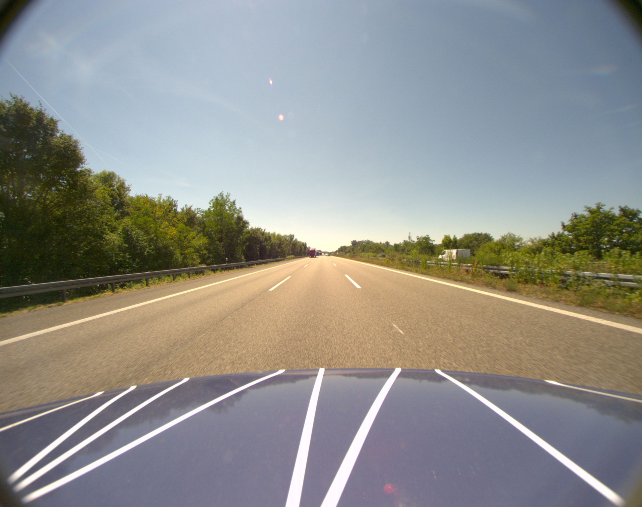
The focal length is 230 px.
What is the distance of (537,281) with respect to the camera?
27.2 ft

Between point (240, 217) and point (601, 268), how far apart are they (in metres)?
30.9

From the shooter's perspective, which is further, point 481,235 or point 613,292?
point 481,235

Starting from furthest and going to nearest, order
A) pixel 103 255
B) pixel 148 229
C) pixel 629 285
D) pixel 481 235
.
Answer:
pixel 481 235 → pixel 148 229 → pixel 103 255 → pixel 629 285

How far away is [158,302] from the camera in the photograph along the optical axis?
8.36 m

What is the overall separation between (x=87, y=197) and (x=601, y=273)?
21.1 meters

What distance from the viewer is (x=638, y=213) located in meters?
26.7

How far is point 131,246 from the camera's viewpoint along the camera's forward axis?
16.4m

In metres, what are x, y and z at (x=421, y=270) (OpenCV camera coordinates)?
(7.43, 1.06, 16.92)

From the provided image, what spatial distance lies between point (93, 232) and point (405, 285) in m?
17.2

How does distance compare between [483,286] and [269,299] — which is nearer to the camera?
[269,299]

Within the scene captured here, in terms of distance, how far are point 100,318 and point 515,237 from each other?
172ft

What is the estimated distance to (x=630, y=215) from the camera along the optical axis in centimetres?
2667

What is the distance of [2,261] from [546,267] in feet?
68.4

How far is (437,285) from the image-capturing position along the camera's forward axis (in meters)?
10.3

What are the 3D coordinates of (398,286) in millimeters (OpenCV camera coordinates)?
(3515, 1397, 10415)

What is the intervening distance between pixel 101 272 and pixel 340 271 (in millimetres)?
16551

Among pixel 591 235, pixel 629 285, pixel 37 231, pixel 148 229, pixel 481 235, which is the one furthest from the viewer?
pixel 481 235

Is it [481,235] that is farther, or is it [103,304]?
[481,235]

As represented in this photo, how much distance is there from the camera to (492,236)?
155 ft

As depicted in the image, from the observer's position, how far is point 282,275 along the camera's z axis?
1783cm

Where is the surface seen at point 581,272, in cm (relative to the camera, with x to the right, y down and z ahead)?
(841, 53, 732)

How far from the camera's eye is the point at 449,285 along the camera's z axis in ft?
33.9
